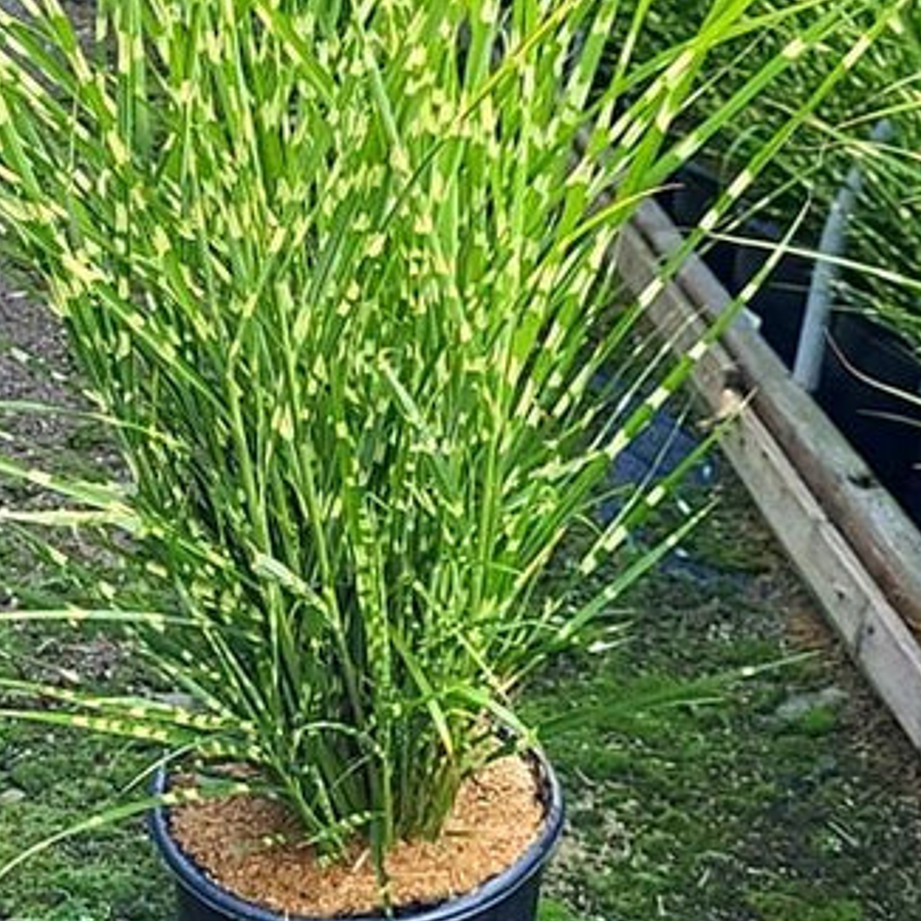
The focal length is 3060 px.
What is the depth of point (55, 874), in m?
2.514
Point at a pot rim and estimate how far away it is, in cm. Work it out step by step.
Location: (368, 919)
Edge pixels: (179, 882), (541, 868)
Apparent size = sqrt((541 - 179)^2 + (882 - 868)^2) = 362 px
True size ≈ 24.7 cm
Distance = focal length * true size / apparent size = 3060 * 24.7 / 362 = 208.8 cm
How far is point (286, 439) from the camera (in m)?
1.972
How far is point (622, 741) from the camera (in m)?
2.697
